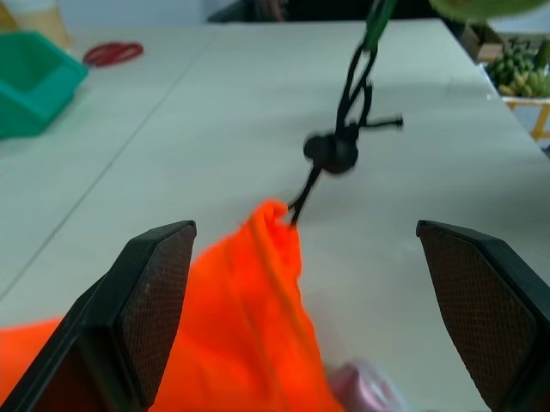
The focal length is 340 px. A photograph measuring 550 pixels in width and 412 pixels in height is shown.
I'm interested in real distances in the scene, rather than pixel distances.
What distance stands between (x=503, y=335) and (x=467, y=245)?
20 millimetres

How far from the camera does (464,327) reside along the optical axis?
78mm

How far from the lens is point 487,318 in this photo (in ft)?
0.229

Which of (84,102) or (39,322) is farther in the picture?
(84,102)

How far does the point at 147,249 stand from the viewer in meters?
0.074

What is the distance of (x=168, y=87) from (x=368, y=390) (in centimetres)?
42.1

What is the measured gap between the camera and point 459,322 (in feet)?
0.263

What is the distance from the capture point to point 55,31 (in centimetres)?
54.3

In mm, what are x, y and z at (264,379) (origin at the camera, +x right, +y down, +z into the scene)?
(-4, 75, 146)

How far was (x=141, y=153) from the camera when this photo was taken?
1.080ft

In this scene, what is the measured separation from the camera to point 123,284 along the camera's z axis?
6.4 centimetres

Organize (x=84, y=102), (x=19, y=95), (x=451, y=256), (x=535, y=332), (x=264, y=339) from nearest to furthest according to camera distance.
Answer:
(x=535, y=332) → (x=451, y=256) → (x=264, y=339) → (x=19, y=95) → (x=84, y=102)

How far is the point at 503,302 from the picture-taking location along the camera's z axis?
6.6cm

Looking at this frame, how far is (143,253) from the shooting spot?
0.238 ft

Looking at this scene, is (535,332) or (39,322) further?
(39,322)

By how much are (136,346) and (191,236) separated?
0.040 m

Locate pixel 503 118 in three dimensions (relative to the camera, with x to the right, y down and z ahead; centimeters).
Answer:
(23.8, -9.3, 34.8)

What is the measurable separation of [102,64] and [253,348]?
52.5 cm

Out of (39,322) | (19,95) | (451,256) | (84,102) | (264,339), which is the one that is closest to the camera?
(451,256)

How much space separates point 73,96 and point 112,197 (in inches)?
9.58

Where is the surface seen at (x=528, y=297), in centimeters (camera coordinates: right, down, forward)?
(4.7, 1.7, 6.1)

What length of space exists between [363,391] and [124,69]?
52.5cm
